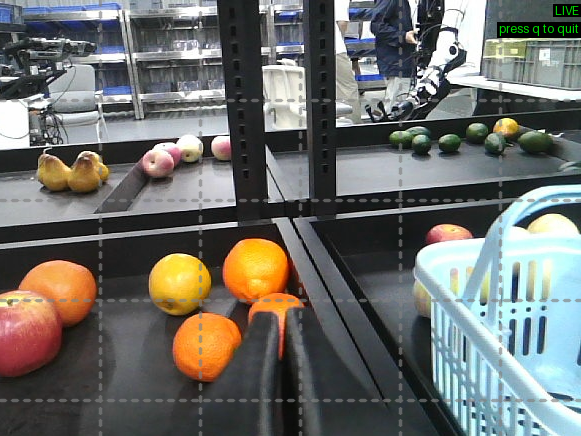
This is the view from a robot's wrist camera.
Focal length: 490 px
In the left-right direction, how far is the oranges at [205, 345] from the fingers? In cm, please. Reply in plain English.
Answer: The lateral move that lines the hand up with the oranges at [205, 345] is 7.4 cm left.
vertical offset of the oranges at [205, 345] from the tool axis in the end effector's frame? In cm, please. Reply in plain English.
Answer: The up/down move of the end effector in its own frame that lines it up with the oranges at [205, 345] is 24.5 cm down.
